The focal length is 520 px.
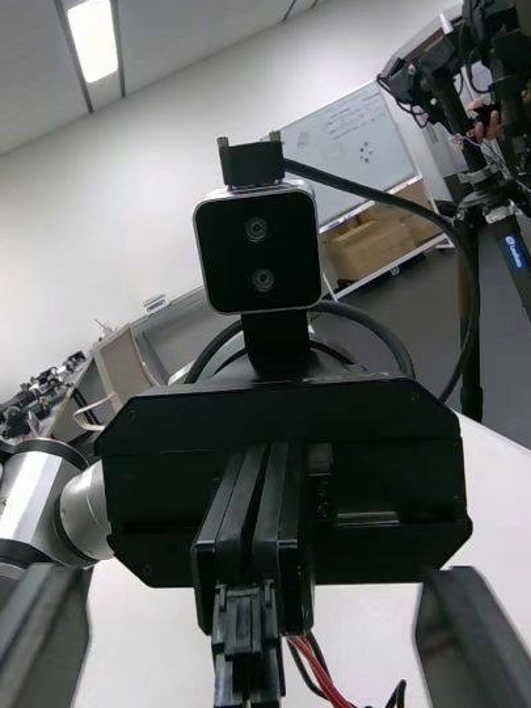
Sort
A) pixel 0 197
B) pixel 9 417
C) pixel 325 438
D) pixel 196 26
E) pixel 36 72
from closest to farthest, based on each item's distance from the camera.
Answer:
1. pixel 325 438
2. pixel 9 417
3. pixel 36 72
4. pixel 196 26
5. pixel 0 197

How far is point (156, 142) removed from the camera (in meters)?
4.591

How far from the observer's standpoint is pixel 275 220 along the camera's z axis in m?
0.176

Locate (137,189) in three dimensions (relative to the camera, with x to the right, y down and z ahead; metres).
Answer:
(-1.173, -1.505, 4.622)

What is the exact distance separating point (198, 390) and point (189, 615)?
0.686 meters

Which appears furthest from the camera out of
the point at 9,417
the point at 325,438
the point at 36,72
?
the point at 36,72

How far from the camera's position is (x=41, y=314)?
463.8 cm

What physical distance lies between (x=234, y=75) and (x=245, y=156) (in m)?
5.099

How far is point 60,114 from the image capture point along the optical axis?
14.042ft

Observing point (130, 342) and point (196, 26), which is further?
point (196, 26)

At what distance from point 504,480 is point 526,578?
167mm

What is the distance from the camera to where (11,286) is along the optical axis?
4.579 m

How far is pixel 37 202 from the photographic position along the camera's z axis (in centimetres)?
452.7

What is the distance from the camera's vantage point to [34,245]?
4569 millimetres

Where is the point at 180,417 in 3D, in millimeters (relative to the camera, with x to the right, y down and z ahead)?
(-28, 20, 167)

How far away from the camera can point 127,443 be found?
0.557 feet

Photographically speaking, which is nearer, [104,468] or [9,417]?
[104,468]

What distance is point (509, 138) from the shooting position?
0.769m

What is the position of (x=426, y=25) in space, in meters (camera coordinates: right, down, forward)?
(1.485, -3.025, 4.595)

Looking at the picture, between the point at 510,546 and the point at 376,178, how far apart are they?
401.4cm

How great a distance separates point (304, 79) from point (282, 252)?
521.1cm

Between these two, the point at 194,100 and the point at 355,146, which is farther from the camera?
the point at 194,100

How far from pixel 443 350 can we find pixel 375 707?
2.531 meters
